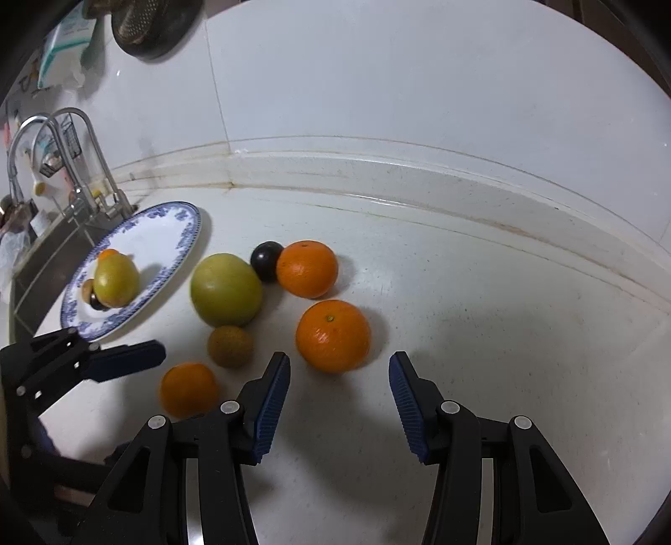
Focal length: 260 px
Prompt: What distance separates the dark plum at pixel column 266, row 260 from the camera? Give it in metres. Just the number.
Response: 0.178

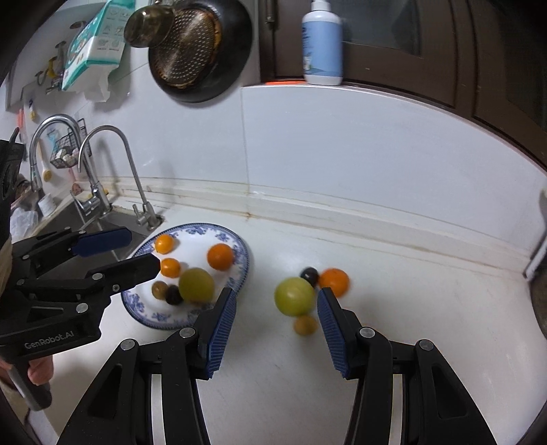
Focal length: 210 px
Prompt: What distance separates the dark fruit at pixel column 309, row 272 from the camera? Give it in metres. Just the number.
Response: 0.277

